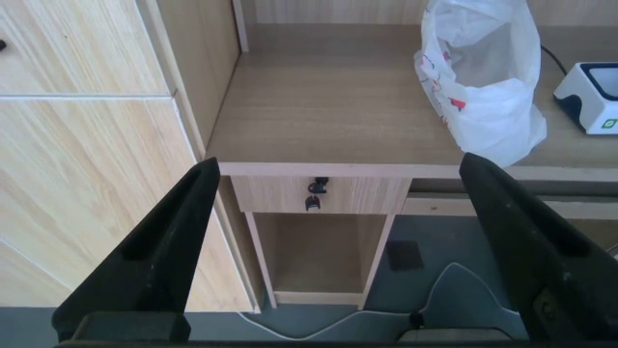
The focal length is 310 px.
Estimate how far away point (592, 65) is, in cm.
51.1
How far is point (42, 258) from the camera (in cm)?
66.7
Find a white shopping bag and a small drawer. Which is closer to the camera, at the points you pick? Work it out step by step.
White shopping bag: at (477, 61), depth ~ 58.4 cm
Small drawer: at (266, 193), depth ~ 52.4 cm
Depths: 52.4 < 58.4
Answer: small drawer
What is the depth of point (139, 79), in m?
0.36
